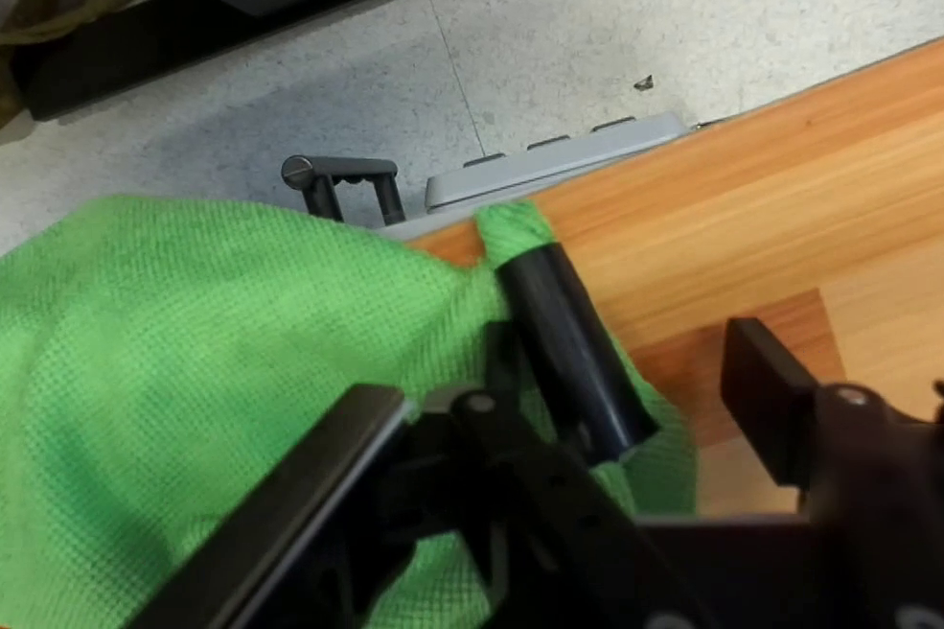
If I'm looking through this camera, how far away is the black sleeve @ 573,351, in millimeters? Reply in plain English. Around 168 millimetres.
Set the gripper width for the black sleeve @ 573,351: how wide is it, in millimeters? Reply in plain English. 21 millimetres
Quick question, how long is the black sleeve @ 573,351, in millimeters? Reply in plain English. Estimated 54 millimetres.
